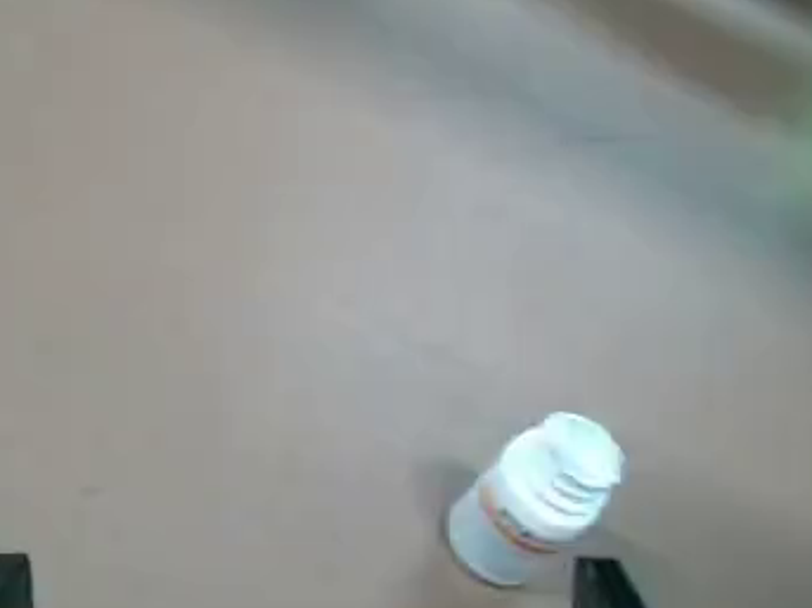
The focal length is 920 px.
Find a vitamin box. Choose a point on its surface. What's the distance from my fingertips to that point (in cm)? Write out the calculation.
Where the fingertips would meet: at (310, 571), depth ≈ 15.6 cm
Vitamin box: at (538, 500), depth ≈ 26.9 cm
Ahead = object depth - fingertip depth = 26.9 - 15.6 = 11.3 cm
Right of the fingertips ≈ 6.1 cm
Down from the fingertips ≈ 1.6 cm
Distance = √(ahead² + right² + down²) = √(11.3² + 6.1² + 1.6²) = 12.9 cm
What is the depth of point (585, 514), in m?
0.270
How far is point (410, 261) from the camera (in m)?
0.394
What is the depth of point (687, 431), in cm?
38.9
